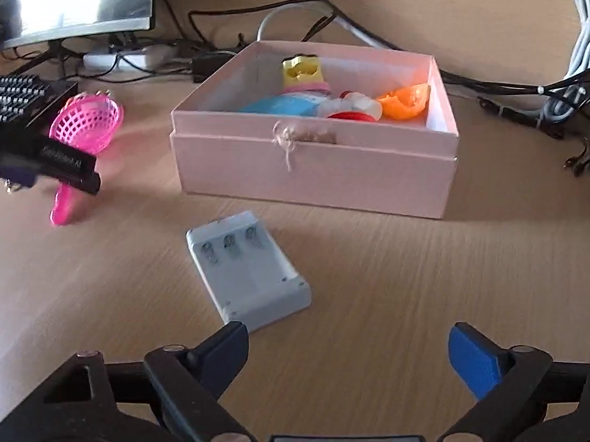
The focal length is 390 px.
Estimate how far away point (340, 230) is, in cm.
26.3
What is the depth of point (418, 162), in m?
0.247
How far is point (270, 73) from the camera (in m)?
0.387
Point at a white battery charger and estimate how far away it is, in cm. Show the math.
Position in the image: (247, 268)
Edge pixels: (206, 289), (283, 252)
Span in the image = sqrt((283 - 206)^2 + (289 - 252)^2) = 85 px
Physical span: about 4.9 cm
Distance from the camera = focal length * physical span / span in the image = 390 * 4.9 / 85 = 22.5 cm
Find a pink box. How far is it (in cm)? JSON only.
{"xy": [310, 173], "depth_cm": 26.1}
